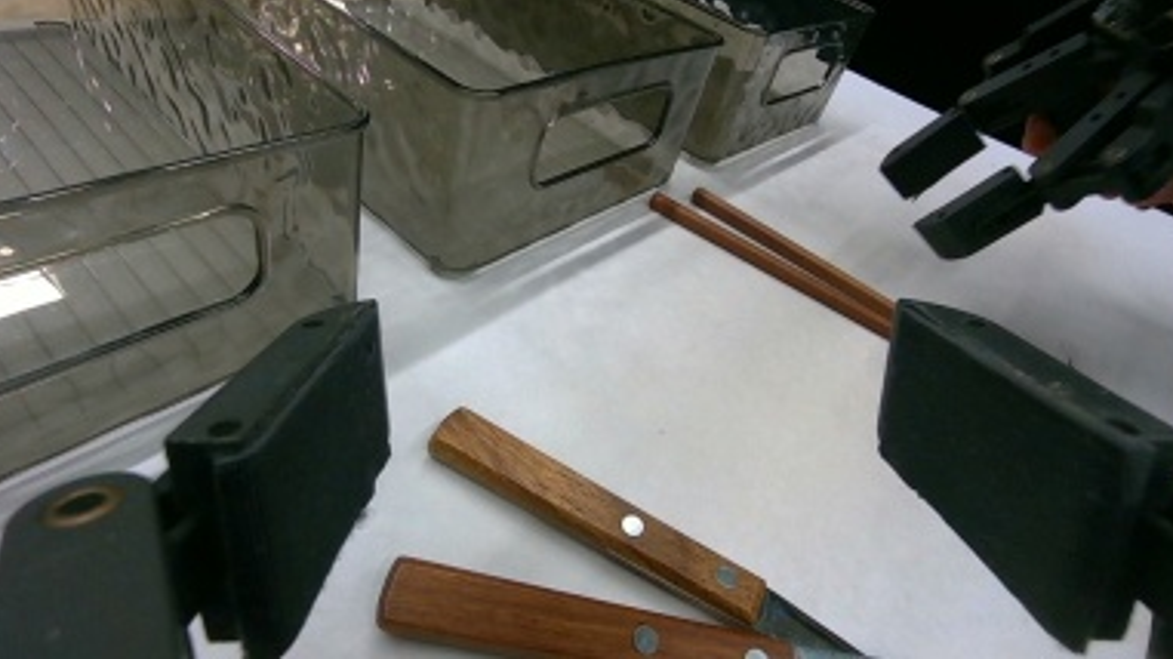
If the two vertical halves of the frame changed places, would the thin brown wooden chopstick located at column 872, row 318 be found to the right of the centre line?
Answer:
no
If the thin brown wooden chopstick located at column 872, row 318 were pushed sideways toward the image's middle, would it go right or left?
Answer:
left
